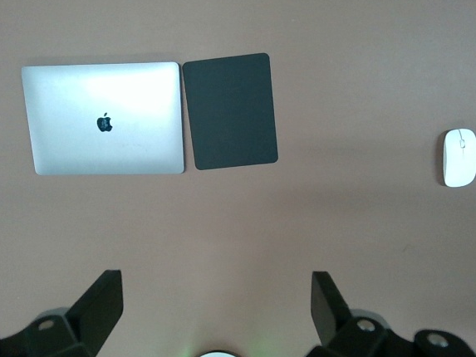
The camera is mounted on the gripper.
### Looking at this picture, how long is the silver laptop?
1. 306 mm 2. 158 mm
1

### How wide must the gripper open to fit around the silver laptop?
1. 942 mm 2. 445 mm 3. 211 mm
3

